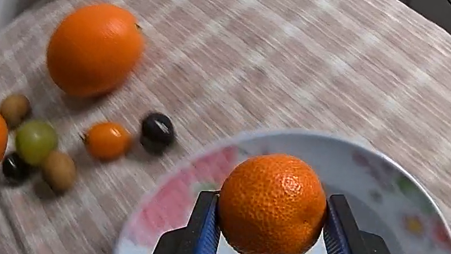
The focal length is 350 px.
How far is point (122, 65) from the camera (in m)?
0.230
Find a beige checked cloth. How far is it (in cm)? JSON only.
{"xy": [261, 32], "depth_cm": 26.8}
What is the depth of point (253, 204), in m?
0.105
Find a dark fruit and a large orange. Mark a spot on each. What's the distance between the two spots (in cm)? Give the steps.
Dark fruit: at (159, 136), depth ~ 21.5 cm
Large orange: at (270, 200), depth ~ 10.4 cm
Difference across the image ~ 7.0 cm
Depth difference = 21.5 - 10.4 = 11.1 cm
Total distance = sqrt(difference across the image**2 + depth difference**2) = sqrt(7.0**2 + 11.1**2) = 13.1 cm
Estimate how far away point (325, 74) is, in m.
0.248
